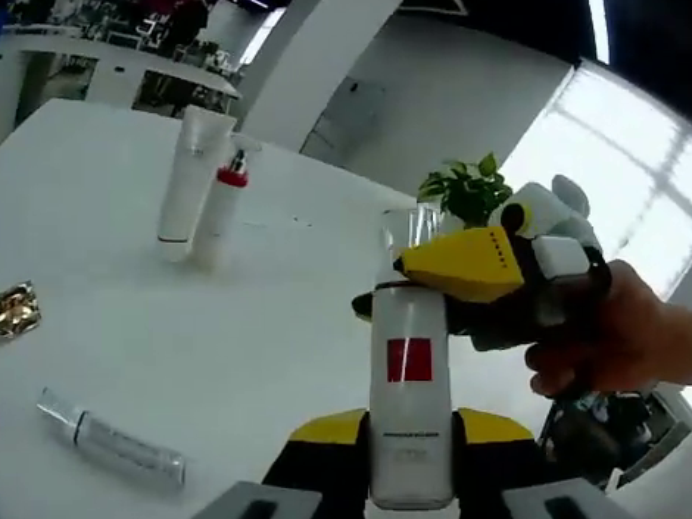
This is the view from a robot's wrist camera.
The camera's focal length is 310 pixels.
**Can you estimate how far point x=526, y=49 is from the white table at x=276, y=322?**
~315.5 cm

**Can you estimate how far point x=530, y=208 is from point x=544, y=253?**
~8.2 cm

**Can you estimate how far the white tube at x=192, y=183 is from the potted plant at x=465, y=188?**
~89.9 cm

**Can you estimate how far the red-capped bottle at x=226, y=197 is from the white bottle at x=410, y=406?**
~31.0 cm

